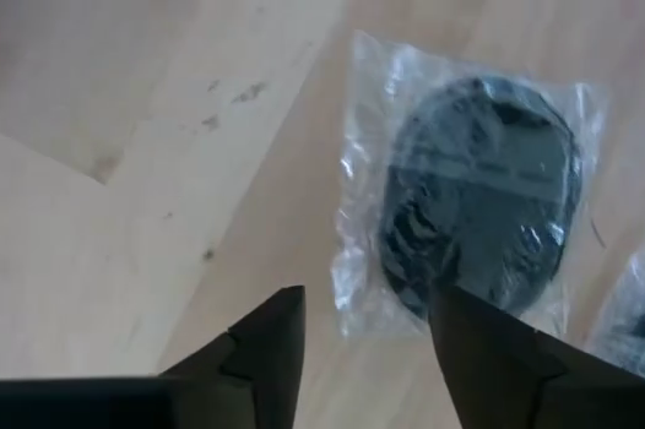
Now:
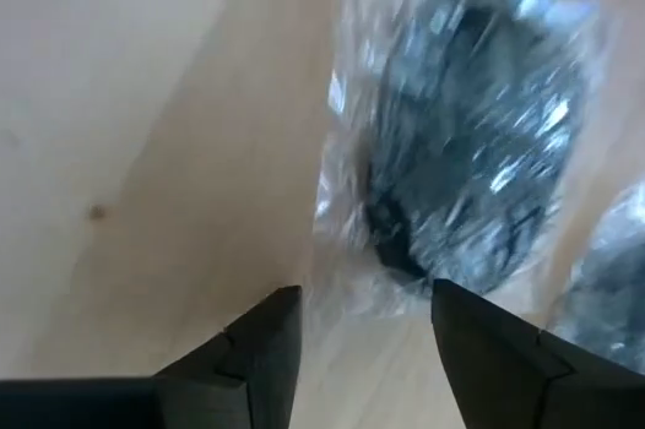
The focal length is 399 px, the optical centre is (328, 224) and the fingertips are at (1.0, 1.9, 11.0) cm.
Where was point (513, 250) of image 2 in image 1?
[532, 282]
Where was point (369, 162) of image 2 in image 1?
[381, 218]
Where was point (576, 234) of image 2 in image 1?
[603, 275]
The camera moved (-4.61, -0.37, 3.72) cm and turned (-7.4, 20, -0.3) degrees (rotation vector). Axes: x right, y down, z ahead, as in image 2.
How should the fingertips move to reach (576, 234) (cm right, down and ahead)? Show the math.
In image 1: (603, 275)
Lens distortion: small
With the camera's turn undone = (603, 275) rotated by (7.4, -20, 0.3) degrees = (430, 220)
Parallax in x = 430 - 576 = -146 px
Pixels from centre = 430 - 328 = 102 px
Depth = (focal length * move right - pixels from centre * move ahead) / parallax = (399 * (-4.61) - 102 * 3.72) / (-146) = (-1839.39 - 379.44) / (-146) = -2218.83 / (-146) = 15.2 cm
Right of the camera ≈ 9.6 cm
Down from the camera ≈ 0.4 cm
Offset = (right, down, depth) - fingertips = (9.6, 0.4, 15.2) - (1.0, 1.9, 11.0) = (8.6, -1.5, 4.2) cm
Between the fingers? no
